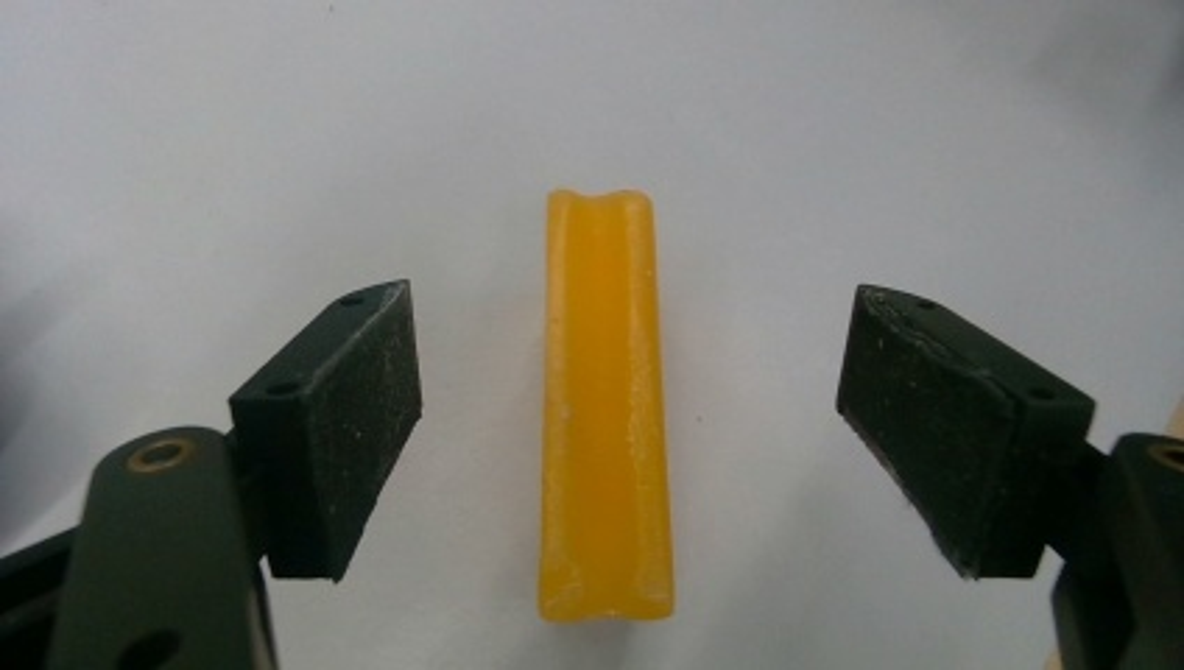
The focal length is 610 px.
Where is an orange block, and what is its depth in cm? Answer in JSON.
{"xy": [607, 562], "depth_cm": 13.4}
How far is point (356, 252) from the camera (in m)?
0.232
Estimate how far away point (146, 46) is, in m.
0.264
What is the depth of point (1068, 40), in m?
0.283
